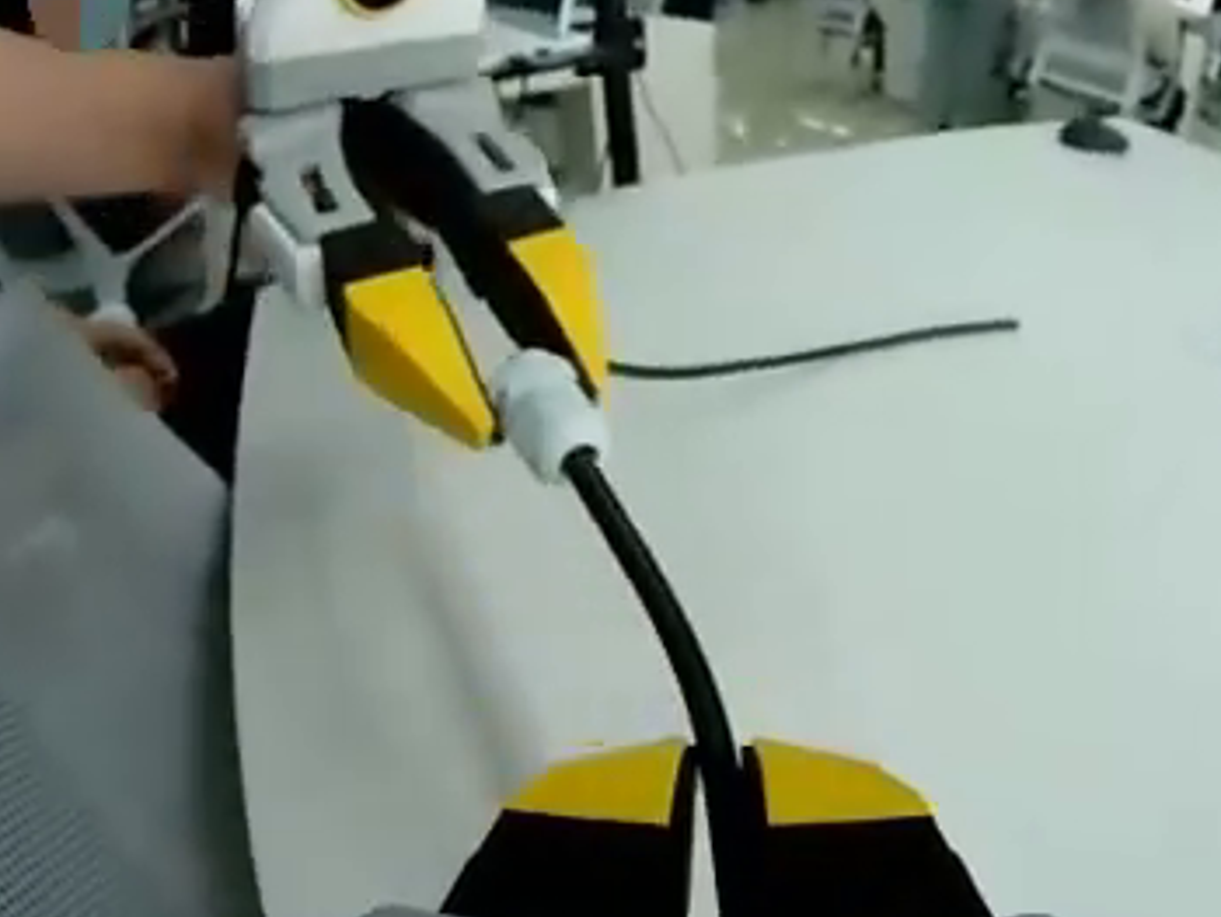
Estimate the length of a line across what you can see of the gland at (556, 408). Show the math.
Physical size ≈ 2.1 cm
Endpoints: (502, 434), (588, 394)
Size in the image = √((588 − 502)² + (434 − 394)²) = 95 px
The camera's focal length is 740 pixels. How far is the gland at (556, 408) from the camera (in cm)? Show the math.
Depth = focal length × physical size / size in the image = 740 × 2.1 / 95 = 16.4 cm
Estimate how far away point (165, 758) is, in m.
0.20
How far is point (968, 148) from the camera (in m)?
0.80
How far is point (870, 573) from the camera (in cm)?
28.1
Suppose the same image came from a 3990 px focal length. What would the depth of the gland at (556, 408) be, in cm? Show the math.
Depth = focal length × physical size / size in the image = 3990 × 2.1 / 95 = 88.2 cm
